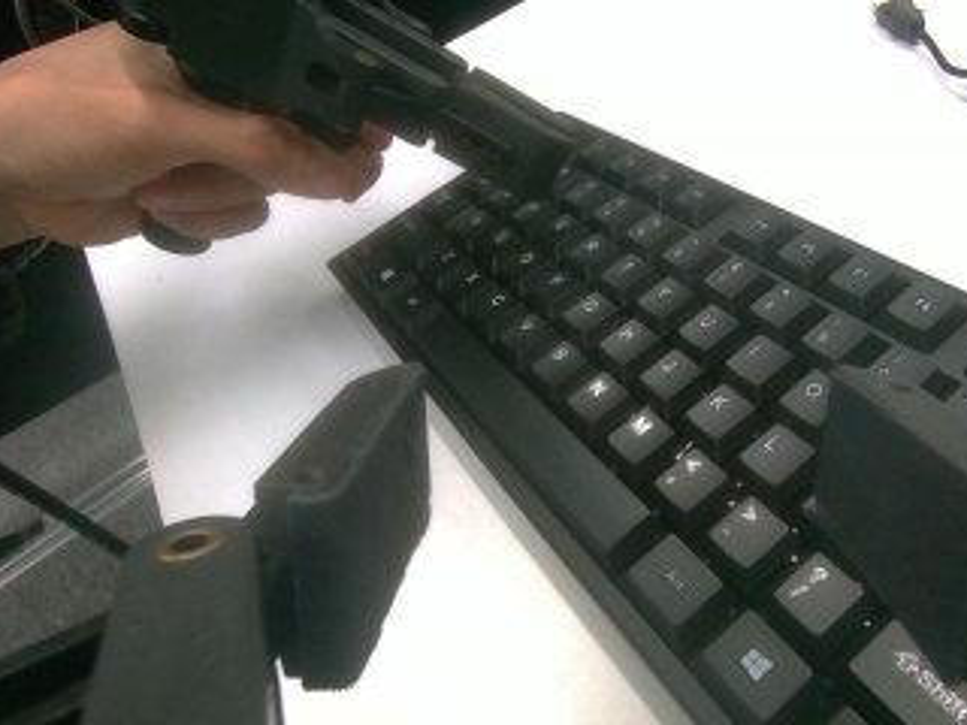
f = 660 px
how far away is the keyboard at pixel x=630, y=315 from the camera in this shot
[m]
Roughly 0.208m
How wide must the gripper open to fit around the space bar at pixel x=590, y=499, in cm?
Roughly 1.7cm
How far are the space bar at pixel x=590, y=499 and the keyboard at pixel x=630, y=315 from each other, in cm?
Roughly 6.7cm
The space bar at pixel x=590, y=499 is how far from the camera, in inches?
Roughly 6.5in
